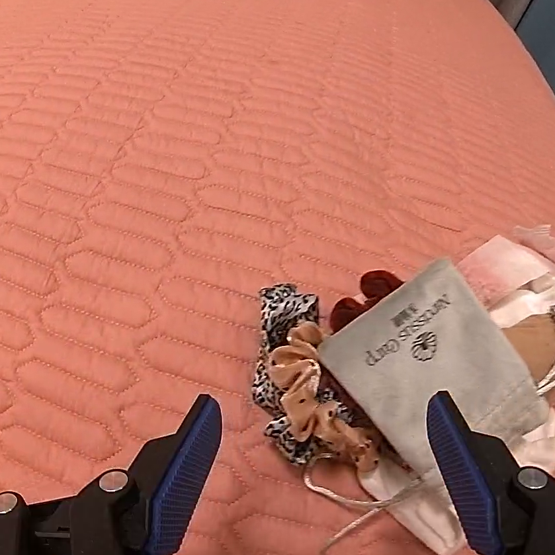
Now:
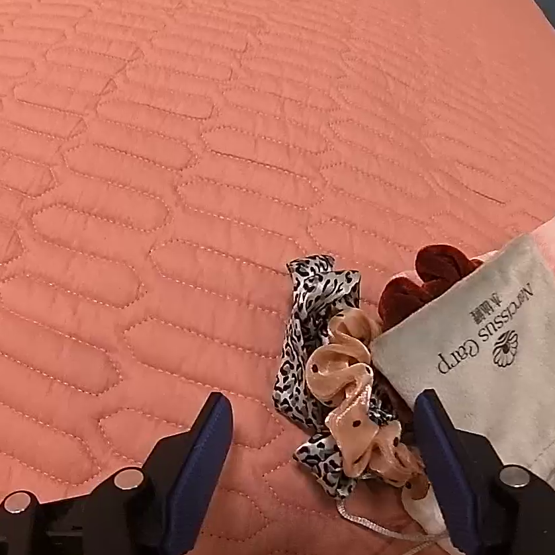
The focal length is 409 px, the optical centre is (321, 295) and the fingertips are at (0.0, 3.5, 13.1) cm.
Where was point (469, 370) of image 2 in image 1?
[392, 363]
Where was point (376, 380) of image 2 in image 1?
[322, 372]
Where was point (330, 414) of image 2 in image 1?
[284, 395]
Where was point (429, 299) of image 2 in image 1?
[363, 312]
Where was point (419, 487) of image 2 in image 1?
[367, 461]
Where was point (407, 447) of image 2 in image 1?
[349, 424]
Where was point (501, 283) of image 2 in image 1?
[417, 295]
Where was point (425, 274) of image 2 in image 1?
[368, 294]
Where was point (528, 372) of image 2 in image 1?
[448, 364]
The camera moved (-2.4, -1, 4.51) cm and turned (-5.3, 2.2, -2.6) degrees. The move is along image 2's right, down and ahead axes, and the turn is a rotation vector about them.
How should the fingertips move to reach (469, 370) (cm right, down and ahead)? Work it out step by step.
Same point in image 1: (392, 363)
Lens distortion: too large to triangulate
Depth ≈ 11.8 cm
Right of the camera ≈ 4.5 cm
Down from the camera ≈ 2.3 cm
Offset = (right, down, depth) - fingertips = (4.5, 2.3, 11.8) - (0.0, 3.5, 13.1) = (4.5, -1.2, -1.3) cm
Between the fingers? maybe
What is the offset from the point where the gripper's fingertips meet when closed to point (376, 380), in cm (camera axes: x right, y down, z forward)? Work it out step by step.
Same point in image 1: (322, 372)
Lens distortion: small
Corrected for the turn = (322, 372) rotated by (5.3, -2.2, 2.6) degrees = (304, 333)
Parallax in x = 304 - 376 = -72 px
Pixels from centre = 304 - 321 = -17 px
Depth = (focal length * move right - pixels from centre * move ahead) / parallax = (409 * (-2.4) - (-17) * 4.51) / (-72) = (-981.6 - (-76.67)) / (-72) = -904.93 / (-72) = 12.6 cm
Right of the camera = (x - centre x) * depth / focal length = (376 - 321) * 12.6 / 409 = 1.7 cm
Down from the camera = (y - centre y) * depth / focal length = (380 - 295) * 12.6 / 409 = 2.6 cm
Offset = (right, down, depth) - fingertips = (1.7, 2.6, 12.6) - (0.0, 3.5, 13.1) = (1.7, -0.9, -0.5) cm
Between the fingers? yes
